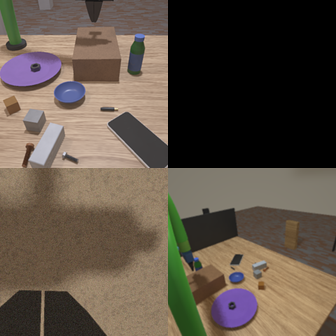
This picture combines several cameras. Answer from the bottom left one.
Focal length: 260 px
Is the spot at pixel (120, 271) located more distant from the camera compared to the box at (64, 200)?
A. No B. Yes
B.

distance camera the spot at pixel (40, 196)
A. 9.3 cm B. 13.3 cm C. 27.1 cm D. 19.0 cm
B.

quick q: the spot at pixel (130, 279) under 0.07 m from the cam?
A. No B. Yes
A.

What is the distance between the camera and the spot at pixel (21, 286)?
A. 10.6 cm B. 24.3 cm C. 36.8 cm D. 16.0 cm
D.

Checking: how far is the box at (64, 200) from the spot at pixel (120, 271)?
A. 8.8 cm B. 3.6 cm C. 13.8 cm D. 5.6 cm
D.

